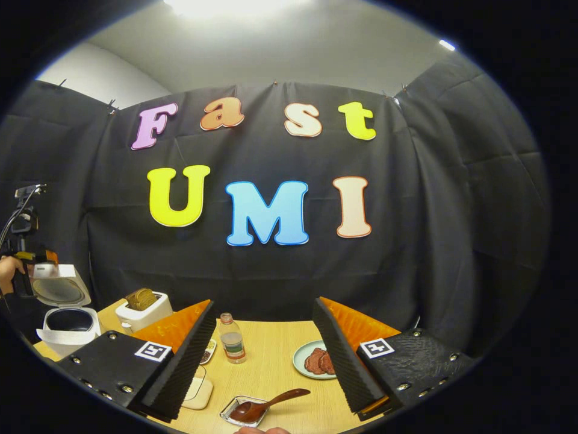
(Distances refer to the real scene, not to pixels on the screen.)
spatial distance the point at [273, 206] to the point at [310, 286] ... 405 millimeters
spatial distance the white toaster seen at [144, 308] to the small bottle seen at [233, 346] ... 316 millimeters
lens-to-point at [261, 231] distance ... 766 millimeters
the point at [399, 99] / the point at [226, 155] distance ... 1080 millimeters
the small bottle seen at [233, 346] depth (from camera) ... 373 millimeters
